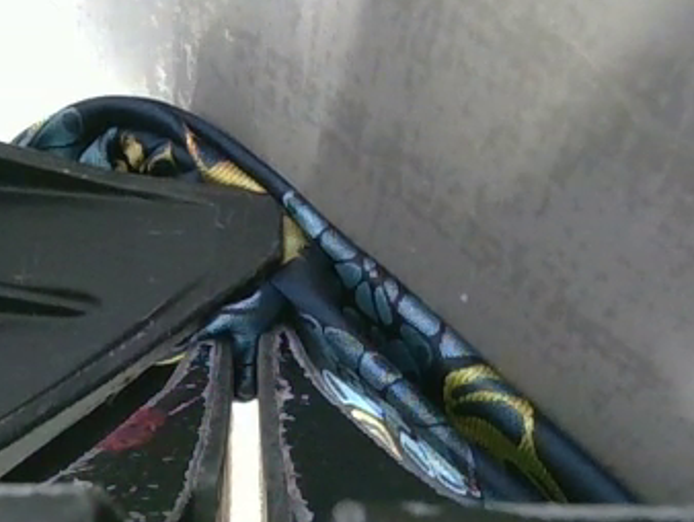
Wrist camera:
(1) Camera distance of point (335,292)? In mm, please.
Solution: 136 mm.
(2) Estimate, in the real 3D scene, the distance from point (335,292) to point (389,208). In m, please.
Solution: 0.021 m.
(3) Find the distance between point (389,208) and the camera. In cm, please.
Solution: 12.2 cm.
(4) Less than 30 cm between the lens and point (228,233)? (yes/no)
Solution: Yes.
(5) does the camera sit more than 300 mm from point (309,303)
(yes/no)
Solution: No.
